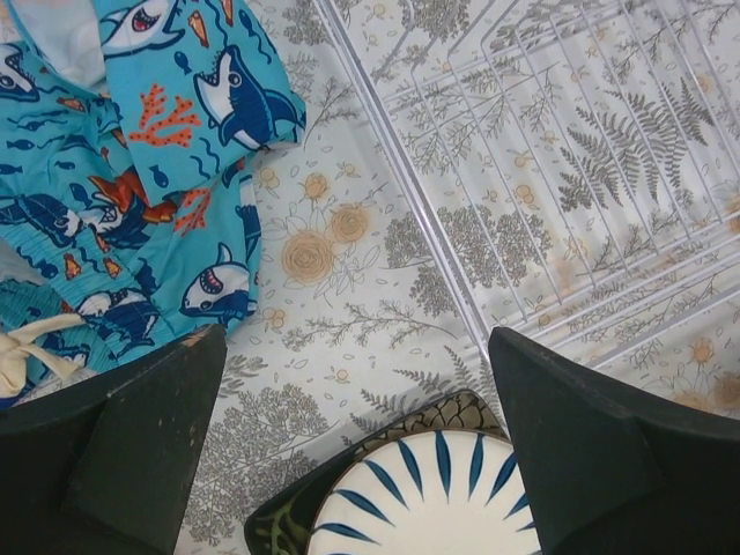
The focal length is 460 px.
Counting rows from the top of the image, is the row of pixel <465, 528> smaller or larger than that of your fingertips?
Larger.
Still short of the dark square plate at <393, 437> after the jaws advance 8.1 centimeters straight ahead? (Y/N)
N.
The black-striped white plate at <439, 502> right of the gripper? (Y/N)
Y.
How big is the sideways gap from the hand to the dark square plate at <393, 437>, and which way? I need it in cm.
Right by 2.4 centimeters.
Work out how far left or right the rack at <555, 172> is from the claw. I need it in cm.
Right by 15.7 centimeters.
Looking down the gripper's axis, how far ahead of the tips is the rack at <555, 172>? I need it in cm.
22.0 centimeters.
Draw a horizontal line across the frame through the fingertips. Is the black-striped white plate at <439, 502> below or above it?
Below.
